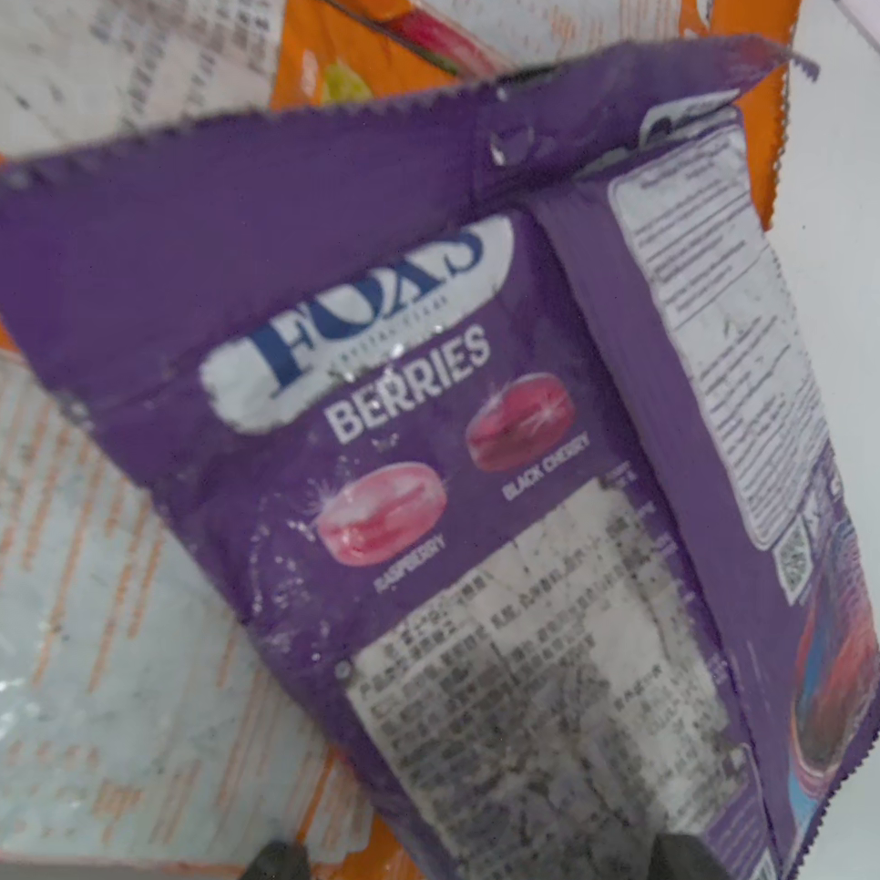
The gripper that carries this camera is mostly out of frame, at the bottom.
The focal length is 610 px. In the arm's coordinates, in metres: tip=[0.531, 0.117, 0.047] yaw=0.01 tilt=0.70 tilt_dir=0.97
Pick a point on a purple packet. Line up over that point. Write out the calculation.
Purple packet: pixel (471, 524)
Going straight down, the gripper lands at: (456, 856)
Gap right in the picture ≈ -0.007 m, after correcting for the viewing angle (in raw pixels, the point is right of the landing spot)
Gap up in the picture ≈ 0.047 m
Picture right, in the arm's axes = (cos(yaw), sin(yaw)) = (cos(0.01), sin(0.01)) = (1.000, 0.010)
Picture up, in the arm's axes = (-sin(yaw), cos(yaw)) = (-0.010, 1.000)
Move = gap right · picture right + gap up · picture up = -0.007 · (1.000, 0.010) + 0.047 · (-0.010, 1.000) = (-0.007, 0.047) m
Target = tip + move = (0.531, 0.117) + (-0.007, 0.047) = (0.524, 0.164) m
Distance to move = √((-0.007)² + 0.047²) = 0.048 m
Lined up before moving (within 0.02 m)? 0.048 ≥ 0.02, so no
